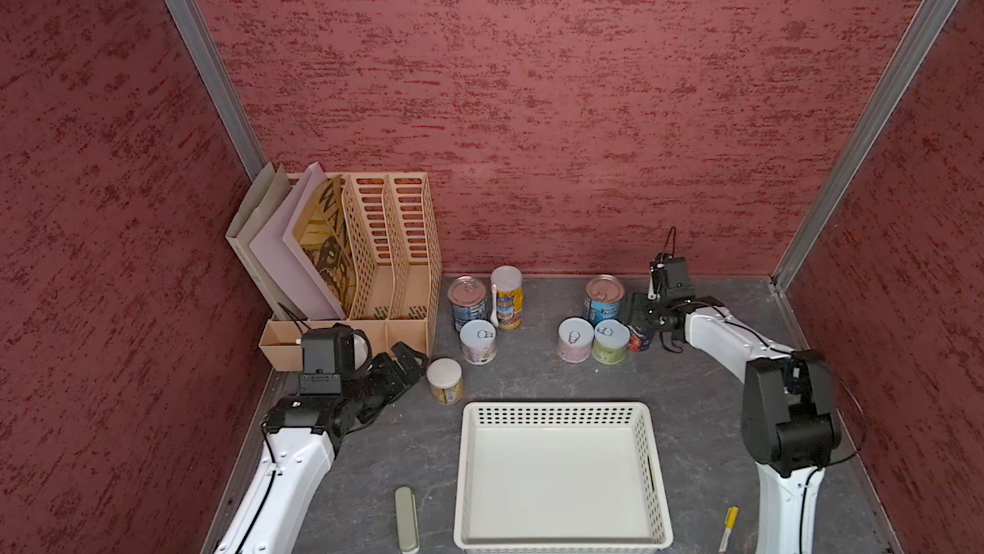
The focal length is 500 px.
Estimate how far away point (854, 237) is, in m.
1.02
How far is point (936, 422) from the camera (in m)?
0.81
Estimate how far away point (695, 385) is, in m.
1.04
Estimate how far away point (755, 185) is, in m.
1.07
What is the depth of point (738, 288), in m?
1.22
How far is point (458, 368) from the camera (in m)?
0.97
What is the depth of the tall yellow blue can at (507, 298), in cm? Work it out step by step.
Real size ≈ 15.2 cm
Edge pixels: (507, 265), (507, 331)
Apparent size = 331 - 265 = 66 px
Distance from the camera = focal length · real size / apparent size = 500 · 15.2 / 66 = 115.2 cm
